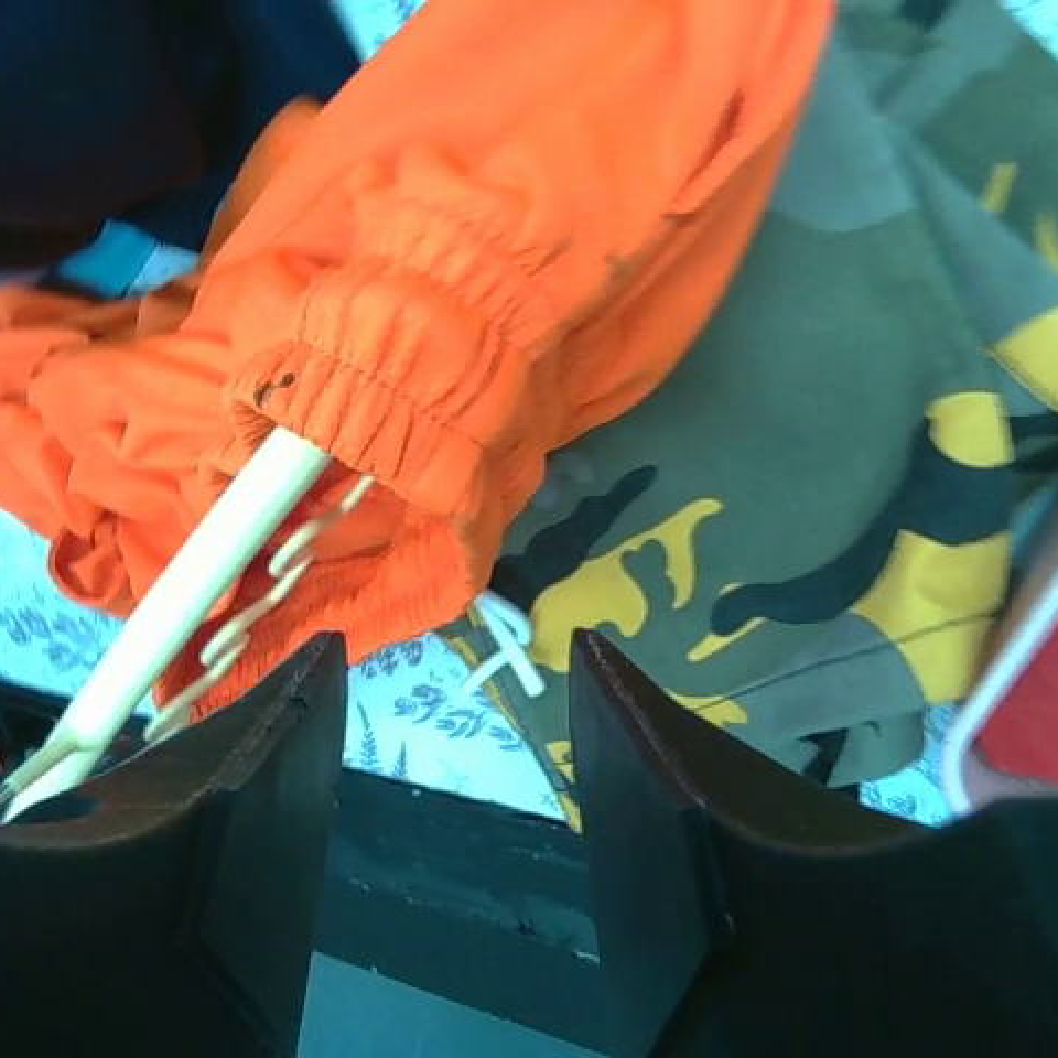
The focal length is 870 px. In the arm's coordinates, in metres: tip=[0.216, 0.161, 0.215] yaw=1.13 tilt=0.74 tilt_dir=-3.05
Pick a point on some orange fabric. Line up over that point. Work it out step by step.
Orange fabric: pixel (481, 252)
Where the gripper would land: (673, 483)
Error right in the picture: about -0.019 m
Error up in the picture: about 0.069 m
Picture right, in the arm's axes = (cos(yaw), sin(yaw)) = (cos(1.13), sin(1.13)) = (0.427, 0.904)
Picture up, in the arm's axes = (-sin(yaw), cos(yaw)) = (-0.904, 0.427)
Move = error right * picture right + error up * picture up = -0.019 * (0.427, 0.904) + 0.069 * (-0.904, 0.427) = (-0.070, 0.012) m
Target = tip + move = (0.216, 0.161) + (-0.070, 0.012) = (0.146, 0.173) m
Length of the move = sqrt((-0.070)^2 + 0.012^2) = 0.071 m
Lined up to begin with (within 0.02 m)? 0.071 >= 0.02, so no
